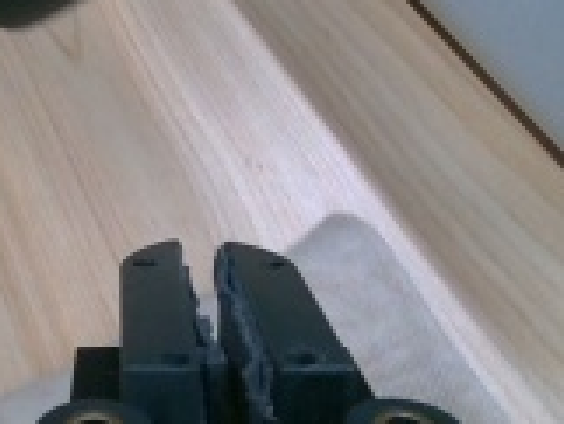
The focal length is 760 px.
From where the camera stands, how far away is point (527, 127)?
0.214 m

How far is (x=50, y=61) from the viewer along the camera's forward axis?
8.19 inches

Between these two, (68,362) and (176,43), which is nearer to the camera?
(68,362)

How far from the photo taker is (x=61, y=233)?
0.179 m

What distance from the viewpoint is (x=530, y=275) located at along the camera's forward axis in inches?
7.46

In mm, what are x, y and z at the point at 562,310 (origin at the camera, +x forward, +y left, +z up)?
(185, -62, -22)

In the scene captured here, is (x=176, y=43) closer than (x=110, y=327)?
No

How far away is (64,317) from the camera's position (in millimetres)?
167

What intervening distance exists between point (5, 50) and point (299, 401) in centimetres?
17.4

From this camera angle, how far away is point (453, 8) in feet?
0.708

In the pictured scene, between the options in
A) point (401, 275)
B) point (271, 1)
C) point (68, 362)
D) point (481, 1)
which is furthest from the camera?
point (271, 1)

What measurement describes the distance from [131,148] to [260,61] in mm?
46

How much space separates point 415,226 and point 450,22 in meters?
0.062

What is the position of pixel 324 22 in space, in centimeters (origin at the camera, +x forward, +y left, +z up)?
(22.7, -1.1, 5.4)

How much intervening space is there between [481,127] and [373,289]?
2.37 inches

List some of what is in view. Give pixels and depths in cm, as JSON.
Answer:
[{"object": "cloth", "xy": [373, 306], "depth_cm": 17.5}]

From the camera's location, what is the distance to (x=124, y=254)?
0.178m

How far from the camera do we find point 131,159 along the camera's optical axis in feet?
0.634
